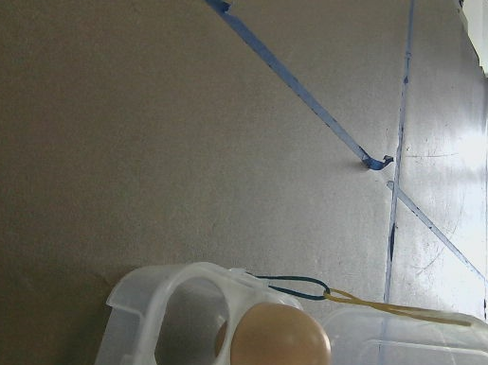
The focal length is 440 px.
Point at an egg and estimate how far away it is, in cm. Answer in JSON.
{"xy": [280, 347], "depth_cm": 19.6}
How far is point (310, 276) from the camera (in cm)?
31.6
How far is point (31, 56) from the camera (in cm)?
16.8
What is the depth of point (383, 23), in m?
0.466
